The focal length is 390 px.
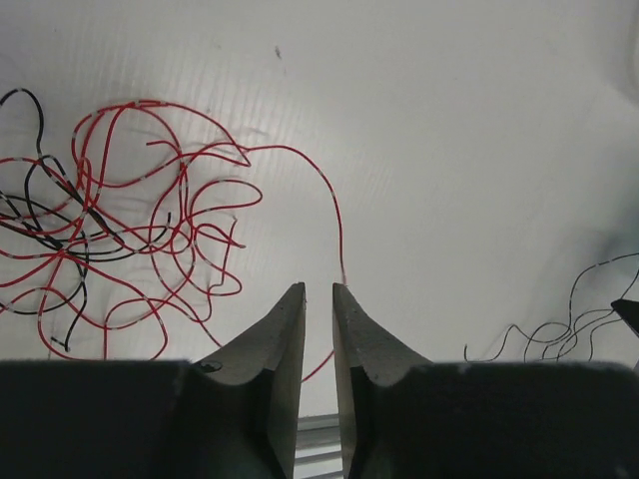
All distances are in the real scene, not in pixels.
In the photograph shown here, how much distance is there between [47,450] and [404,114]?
0.914 ft

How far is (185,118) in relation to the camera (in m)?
0.214

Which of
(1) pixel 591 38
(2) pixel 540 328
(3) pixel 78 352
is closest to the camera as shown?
(3) pixel 78 352

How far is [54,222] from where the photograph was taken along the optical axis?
0.206 metres

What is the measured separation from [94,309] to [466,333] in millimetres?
342

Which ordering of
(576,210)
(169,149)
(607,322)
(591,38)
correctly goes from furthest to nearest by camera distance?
(607,322) > (576,210) > (591,38) > (169,149)

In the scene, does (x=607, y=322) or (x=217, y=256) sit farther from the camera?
(x=607, y=322)

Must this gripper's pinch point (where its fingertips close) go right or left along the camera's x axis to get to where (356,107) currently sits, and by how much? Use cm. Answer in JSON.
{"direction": "right", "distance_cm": 3.3}

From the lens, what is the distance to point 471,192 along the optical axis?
325mm

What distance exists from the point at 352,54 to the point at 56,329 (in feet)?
0.800

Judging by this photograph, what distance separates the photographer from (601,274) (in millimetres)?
465

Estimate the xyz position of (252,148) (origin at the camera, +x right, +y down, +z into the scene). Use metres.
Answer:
(-0.035, -0.060, 0.236)

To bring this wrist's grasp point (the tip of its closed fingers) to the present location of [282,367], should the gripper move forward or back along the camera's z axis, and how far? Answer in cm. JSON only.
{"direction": "back", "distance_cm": 7.6}

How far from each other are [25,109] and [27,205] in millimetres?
47

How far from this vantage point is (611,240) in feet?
1.449

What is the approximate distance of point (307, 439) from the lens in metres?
0.371

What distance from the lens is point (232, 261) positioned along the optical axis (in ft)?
0.856

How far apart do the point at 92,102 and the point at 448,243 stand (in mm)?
281

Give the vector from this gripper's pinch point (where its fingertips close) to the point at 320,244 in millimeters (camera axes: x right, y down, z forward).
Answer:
(10, -19, 135)

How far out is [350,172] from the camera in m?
0.271

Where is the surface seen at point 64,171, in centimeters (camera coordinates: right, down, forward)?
(-12.5, -3.9, 20.0)

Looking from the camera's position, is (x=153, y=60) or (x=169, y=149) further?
(x=169, y=149)

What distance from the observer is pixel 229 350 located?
8.2 centimetres

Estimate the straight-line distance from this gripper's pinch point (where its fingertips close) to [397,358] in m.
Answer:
0.076

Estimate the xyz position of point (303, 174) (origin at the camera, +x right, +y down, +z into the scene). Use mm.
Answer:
(-4, -48, 257)

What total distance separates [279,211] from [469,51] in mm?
178

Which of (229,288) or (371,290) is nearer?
(229,288)
